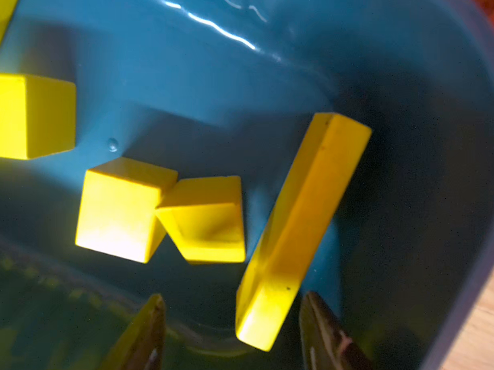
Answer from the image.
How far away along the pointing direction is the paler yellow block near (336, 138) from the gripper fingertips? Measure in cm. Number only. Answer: 2.4
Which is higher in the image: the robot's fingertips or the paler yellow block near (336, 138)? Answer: the paler yellow block near (336, 138)
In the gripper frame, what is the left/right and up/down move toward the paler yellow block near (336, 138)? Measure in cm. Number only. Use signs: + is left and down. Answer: [-3.4, -5.0]
